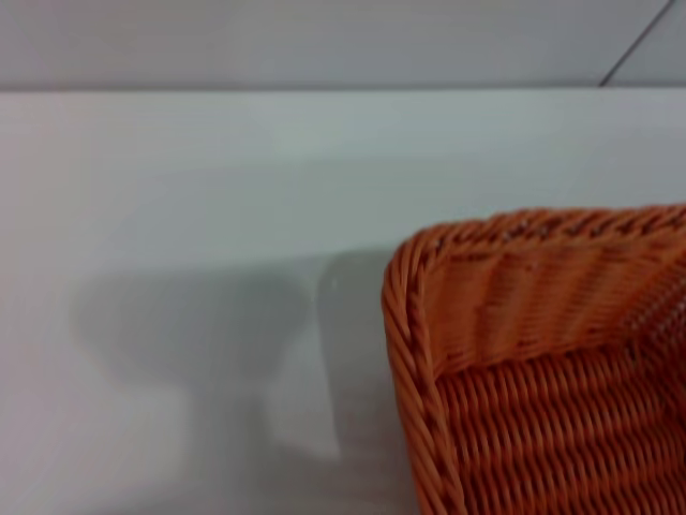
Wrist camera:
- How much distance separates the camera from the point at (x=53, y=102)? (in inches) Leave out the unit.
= 15.3
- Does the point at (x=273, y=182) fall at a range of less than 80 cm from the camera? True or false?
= true
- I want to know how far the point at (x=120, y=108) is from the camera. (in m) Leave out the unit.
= 0.392
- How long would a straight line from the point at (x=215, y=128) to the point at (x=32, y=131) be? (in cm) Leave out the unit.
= 10.2
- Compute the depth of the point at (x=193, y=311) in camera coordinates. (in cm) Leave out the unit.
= 34.1
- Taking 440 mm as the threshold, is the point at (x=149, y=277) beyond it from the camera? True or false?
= false
